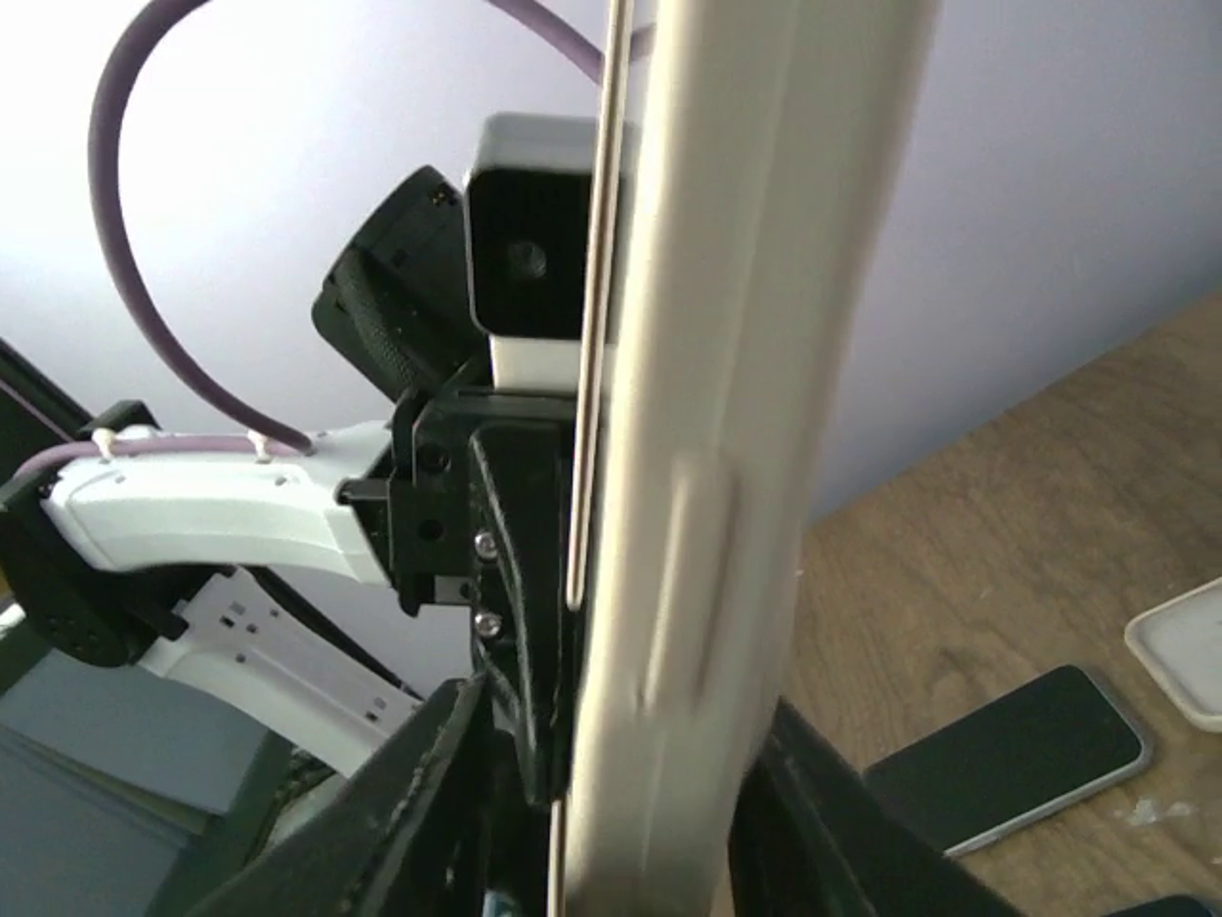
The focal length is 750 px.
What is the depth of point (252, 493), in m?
0.328
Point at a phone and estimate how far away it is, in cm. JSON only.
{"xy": [1051, 744], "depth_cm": 40.1}
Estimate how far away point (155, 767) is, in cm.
296.9
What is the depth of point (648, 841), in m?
0.068
